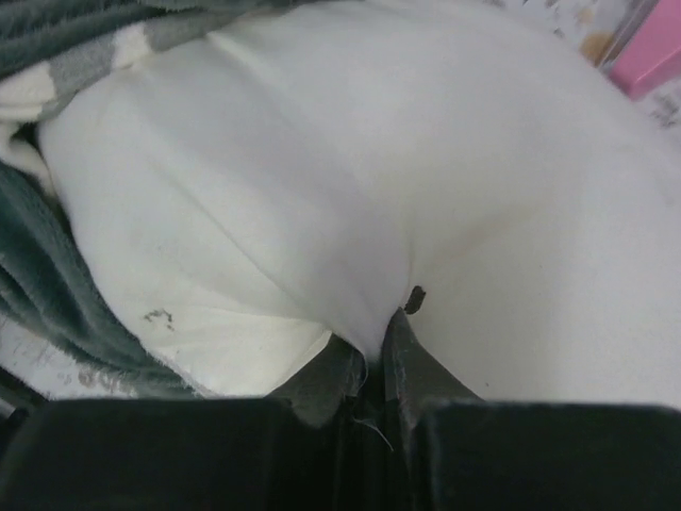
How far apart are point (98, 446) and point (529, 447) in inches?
1.16

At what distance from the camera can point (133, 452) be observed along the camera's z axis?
0.106 feet

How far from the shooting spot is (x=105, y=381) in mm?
415

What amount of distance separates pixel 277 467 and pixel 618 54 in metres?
0.45

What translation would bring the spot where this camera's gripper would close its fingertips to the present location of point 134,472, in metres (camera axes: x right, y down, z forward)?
(-0.023, -0.004, -0.118)

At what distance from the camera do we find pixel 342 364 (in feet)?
0.31

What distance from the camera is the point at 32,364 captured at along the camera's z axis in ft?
1.42

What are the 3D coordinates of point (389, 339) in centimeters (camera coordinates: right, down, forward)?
(1.2, 2.0, 11.2)

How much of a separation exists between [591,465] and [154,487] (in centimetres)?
2.9

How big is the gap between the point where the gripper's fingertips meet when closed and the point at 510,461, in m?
0.12

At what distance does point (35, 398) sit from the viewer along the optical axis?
426 mm

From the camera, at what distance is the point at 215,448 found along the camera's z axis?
0.03m

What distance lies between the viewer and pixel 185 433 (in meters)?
0.03

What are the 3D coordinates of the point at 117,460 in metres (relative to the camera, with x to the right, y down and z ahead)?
(-0.015, 0.014, 0.032)

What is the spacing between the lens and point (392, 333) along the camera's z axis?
116mm

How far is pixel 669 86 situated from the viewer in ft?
1.27

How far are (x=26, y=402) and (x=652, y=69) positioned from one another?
1.981 ft

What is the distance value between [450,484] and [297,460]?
1.4cm

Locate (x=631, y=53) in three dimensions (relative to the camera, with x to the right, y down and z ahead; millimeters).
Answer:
(237, -165, 356)
